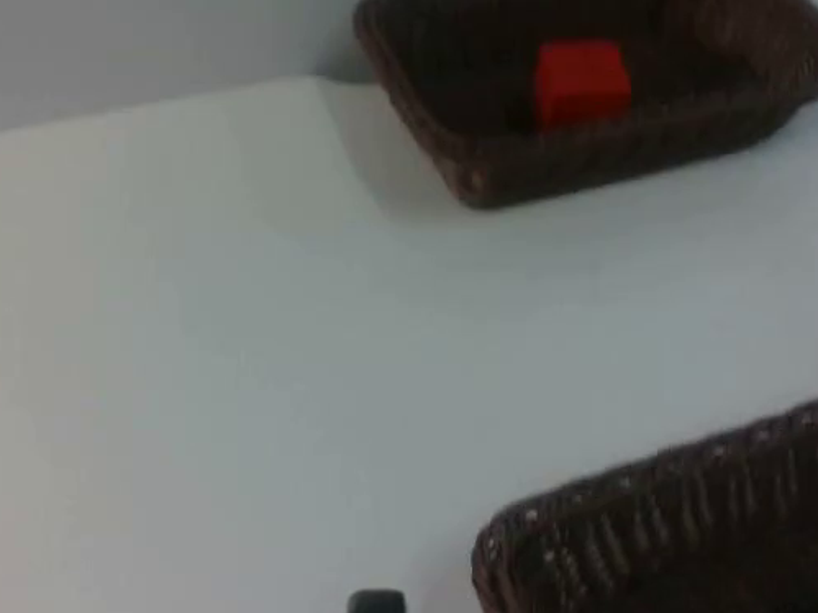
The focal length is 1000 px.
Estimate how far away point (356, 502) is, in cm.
50.8
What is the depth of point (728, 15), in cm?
71.5
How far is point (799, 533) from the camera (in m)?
0.478
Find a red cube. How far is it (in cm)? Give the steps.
Position in the image: (582, 76)
Endpoints: (536, 86), (628, 77)
Span in the image = √((628 - 536)² + (86 - 77)²) = 92 px
Real span ≈ 5.5 cm
Distance = focal length × real span / span in the image = 1000 × 5.5 / 92 = 59.8 cm
